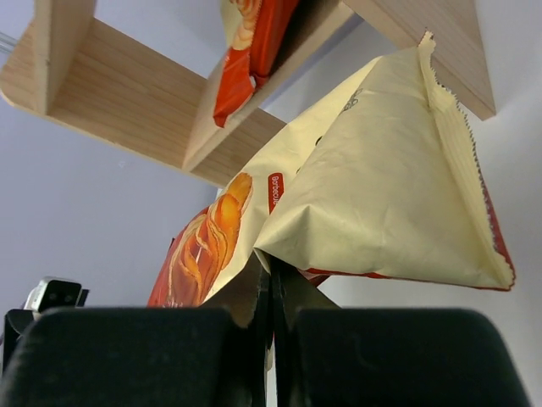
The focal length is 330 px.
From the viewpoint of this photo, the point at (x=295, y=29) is 12.8 inches away.
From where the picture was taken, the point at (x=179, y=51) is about 31.0 inches away.
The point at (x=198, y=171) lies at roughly 22.2 inches from the camera.
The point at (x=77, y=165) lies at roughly 33.4 inches from the camera.
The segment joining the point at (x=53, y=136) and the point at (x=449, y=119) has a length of 37.7 inches.
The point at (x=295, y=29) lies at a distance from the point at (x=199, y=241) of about 9.5 inches.
